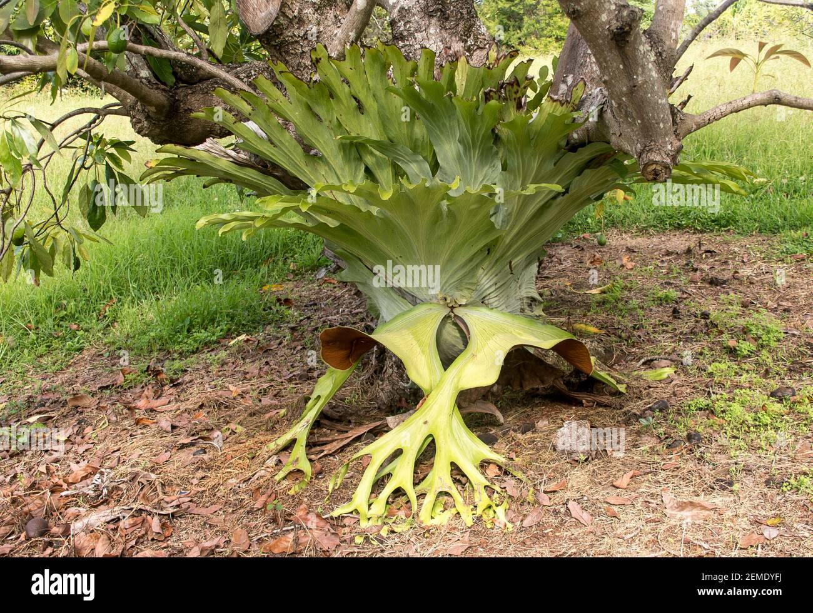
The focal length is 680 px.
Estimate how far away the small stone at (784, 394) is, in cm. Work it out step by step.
Edges: (769, 395), (795, 391)
Physical size ≈ 11.9 cm
Size in the image = √((795 - 769)² + (395 - 391)²) = 26 px
Distance from the camera = focal length × physical size / size in the image = 680 × 11.9 / 26 = 311.2 cm
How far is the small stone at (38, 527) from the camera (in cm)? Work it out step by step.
Edges: (24, 528), (49, 528)
Physical size ≈ 9.8 cm
Size in the image = 49 - 24 = 25 px
Distance from the camera = focal length × physical size / size in the image = 680 × 9.8 / 25 = 266.6 cm
